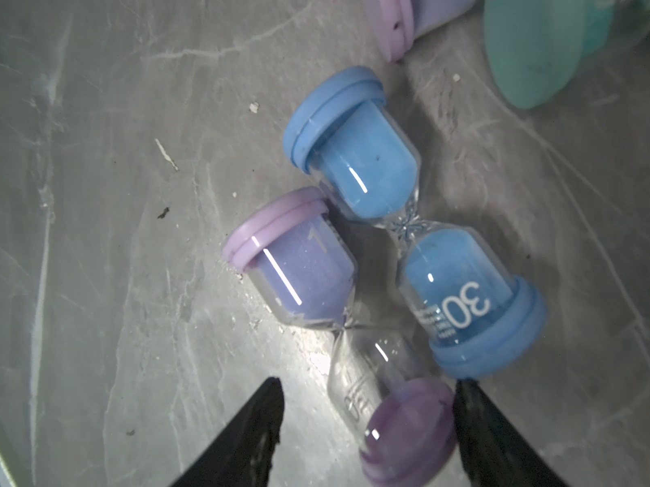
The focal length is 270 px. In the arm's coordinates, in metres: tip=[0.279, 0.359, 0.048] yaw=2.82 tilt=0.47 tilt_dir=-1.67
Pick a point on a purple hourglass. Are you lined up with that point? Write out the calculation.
Purple hourglass: at (337, 315)
Where the gripper would land: (368, 391)
Error right in the image ≈ -0.013 m
Error up in the image ≈ 0.023 m
Image right, in the arm's axes = (cos(yaw), sin(yaw)) = (cos(2.82), sin(2.82)) = (-0.949, 0.316)
Image up, in the arm's axes = (-sin(yaw), cos(yaw)) = (-0.316, -0.949)
Move = error right * image right + error up * image up = -0.013 * (-0.949, 0.316) + 0.023 * (-0.316, -0.949) = (0.005, -0.026) m
Goal = tip + move = (0.279, 0.359) + (0.005, -0.026) = (0.284, 0.333) m
Distance to move = sqrt(0.005^2 + (-0.026)^2) = 0.026 m
Lined up (within 0.02 m)? 0.026 >= 0.02, so no
